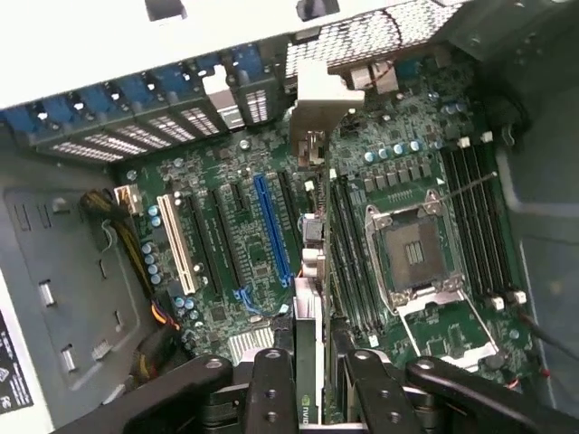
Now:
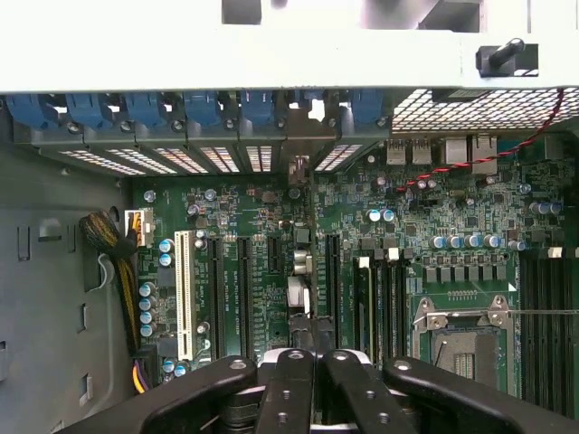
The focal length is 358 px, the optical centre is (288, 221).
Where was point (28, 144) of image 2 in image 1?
[27, 146]
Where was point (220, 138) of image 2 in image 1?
[157, 109]
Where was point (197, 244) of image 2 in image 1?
[177, 203]
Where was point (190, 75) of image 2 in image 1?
[114, 69]
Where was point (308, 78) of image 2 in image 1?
[189, 52]
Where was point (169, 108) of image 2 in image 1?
[116, 96]
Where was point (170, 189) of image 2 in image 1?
[146, 166]
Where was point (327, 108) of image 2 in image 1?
[226, 69]
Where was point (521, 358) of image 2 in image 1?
[460, 236]
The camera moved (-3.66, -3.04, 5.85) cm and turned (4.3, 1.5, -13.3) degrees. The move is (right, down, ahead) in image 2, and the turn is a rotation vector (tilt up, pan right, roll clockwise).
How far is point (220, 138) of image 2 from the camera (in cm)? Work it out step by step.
Same point in image 1: (157, 109)
Lens distortion: small
Corrected for the turn = (157, 109) rotated by (-4.3, -1.5, 13.3) degrees = (175, 109)
Parallax in x = 175 - 220 = -45 px
Pixels from centre = 175 - 288 = -113 px
Depth = (focal length × move right - pixels from centre × move ahead) / parallax = (358 × (-3.66) - (-113) × 5.85) / (-45) = (-1310.28 - (-661.05)) / (-45) = -649.23 / (-45) = 14.4 cm
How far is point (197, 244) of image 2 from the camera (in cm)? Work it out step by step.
Same point in image 1: (177, 203)
Lens distortion: small
Corrected for the turn = (177, 203) rotated by (-4.3, -1.5, 13.3) degrees = (171, 203)
Parallax in y = 203 - 244 = -41 px
Pixels from centre = 203 - 221 = -18 px
Depth = (focal length × move down - pixels from centre × move ahead) / parallax = (358 × (-3.04) - (-18) × 5.85) / (-41) = (-1088.32 - (-105.3)) / (-41) = -983.02 / (-41) = 24.0 cm
